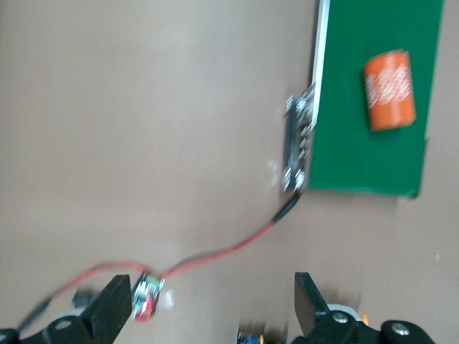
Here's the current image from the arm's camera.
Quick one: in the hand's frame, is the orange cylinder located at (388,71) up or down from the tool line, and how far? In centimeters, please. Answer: up by 16.9 cm
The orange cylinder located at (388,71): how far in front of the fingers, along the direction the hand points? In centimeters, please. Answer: roughly 17.4 cm
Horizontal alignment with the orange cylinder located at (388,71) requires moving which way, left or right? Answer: right
